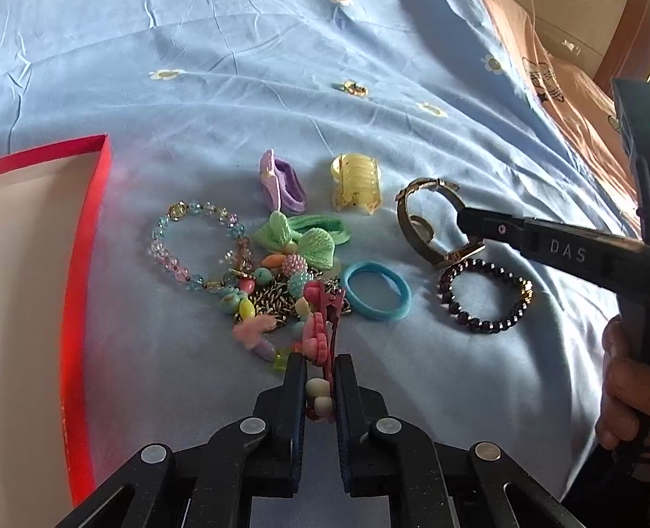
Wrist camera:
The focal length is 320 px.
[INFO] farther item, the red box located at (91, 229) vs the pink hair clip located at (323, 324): red box
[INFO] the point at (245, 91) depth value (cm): 29
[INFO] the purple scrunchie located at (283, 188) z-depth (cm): 19
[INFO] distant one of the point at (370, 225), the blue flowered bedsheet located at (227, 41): blue flowered bedsheet located at (227, 41)
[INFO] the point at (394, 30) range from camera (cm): 47
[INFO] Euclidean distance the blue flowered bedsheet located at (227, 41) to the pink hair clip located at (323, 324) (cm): 42
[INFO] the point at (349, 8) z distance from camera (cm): 42
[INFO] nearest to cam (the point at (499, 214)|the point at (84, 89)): point at (499, 214)
